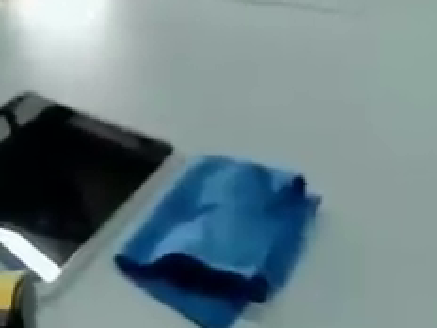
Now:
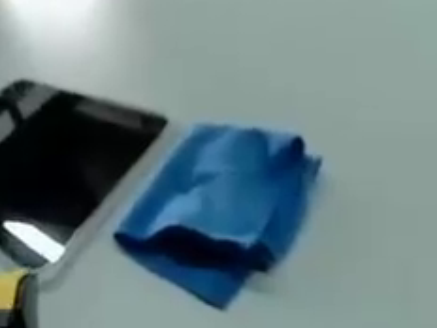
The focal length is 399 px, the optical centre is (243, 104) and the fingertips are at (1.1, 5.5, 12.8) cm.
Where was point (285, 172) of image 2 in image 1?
[286, 208]
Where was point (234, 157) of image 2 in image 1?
[237, 190]
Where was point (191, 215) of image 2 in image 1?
[192, 244]
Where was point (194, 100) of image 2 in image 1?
[199, 130]
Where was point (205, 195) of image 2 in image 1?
[207, 225]
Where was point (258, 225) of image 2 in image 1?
[258, 258]
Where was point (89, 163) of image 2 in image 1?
[86, 178]
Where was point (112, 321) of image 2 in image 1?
out of view
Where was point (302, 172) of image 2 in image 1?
[302, 209]
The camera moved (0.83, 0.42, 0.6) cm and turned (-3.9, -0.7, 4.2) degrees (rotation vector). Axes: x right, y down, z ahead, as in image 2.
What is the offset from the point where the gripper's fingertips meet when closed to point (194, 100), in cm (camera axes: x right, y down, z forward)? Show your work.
Match in image 1: (199, 130)
Lens distortion: small
Corrected for the turn = (199, 130) rotated by (3.9, 0.7, -4.2) degrees = (205, 106)
Parallax in x = 205 − 194 = 11 px
Pixels from centre = 205 − 243 = -38 px
Depth = (focal length × move right − pixels from centre × move ahead) / parallax = (399 × 0.83 − (-38) × 0.6) / 11 = (331.17 − (-22.8)) / 11 = 353.97 / 11 = 32.2 cm
Right of the camera = (x − centre x) × depth / focal length = (194 − 243) × 32.2 / 399 = -4.0 cm
Down from the camera = (y − centre y) × depth / focal length = (100 − 104) × 32.2 / 399 = -0.3 cm
Offset = (right, down, depth) − fingertips = (-4.0, -0.3, 32.2) − (1.1, 5.5, 12.8) = (-5.1, -5.8, 19.4) cm
If I closed now, would that point be between the fingertips? no
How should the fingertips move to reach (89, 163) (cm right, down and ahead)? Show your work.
Match in image 1: (86, 178)
Lens distortion: too large to triangulate
Depth by eye ≈ 27.6 cm
Right of the camera ≈ -11.3 cm
Down from the camera ≈ 4.3 cm
Offset = (right, down, depth) − fingertips = (-11.3, 4.3, 27.6) − (1.1, 5.5, 12.8) = (-12.4, -1.2, 14.8) cm
If I closed now, would that point be between the fingertips? no
